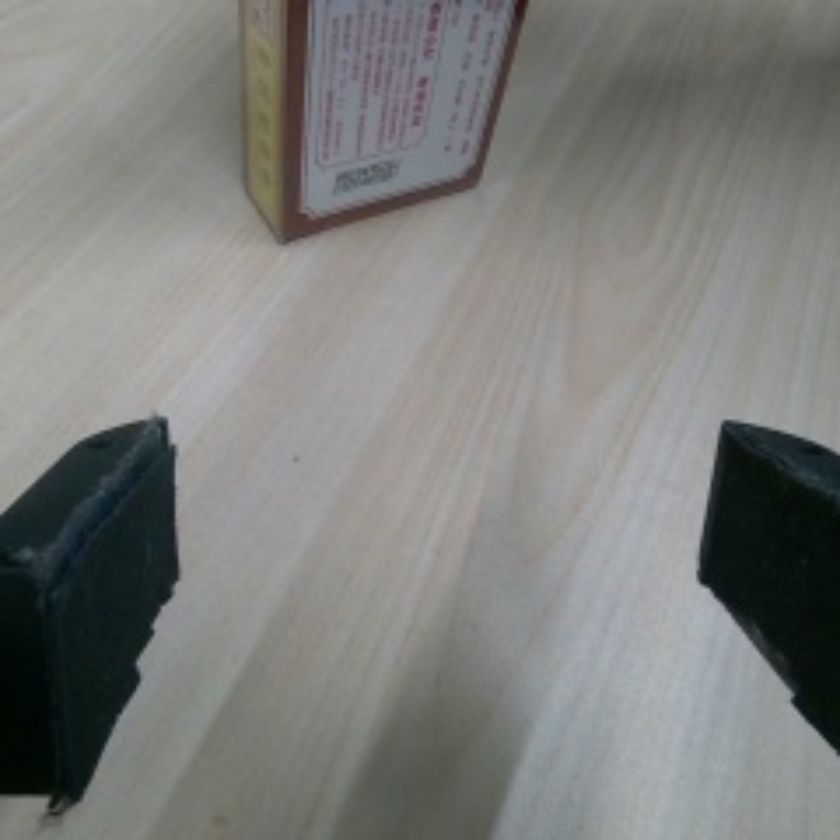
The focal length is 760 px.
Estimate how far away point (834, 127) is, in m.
0.241
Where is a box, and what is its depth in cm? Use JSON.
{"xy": [376, 75], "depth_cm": 15.8}
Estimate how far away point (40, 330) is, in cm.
15.9
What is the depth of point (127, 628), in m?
0.078
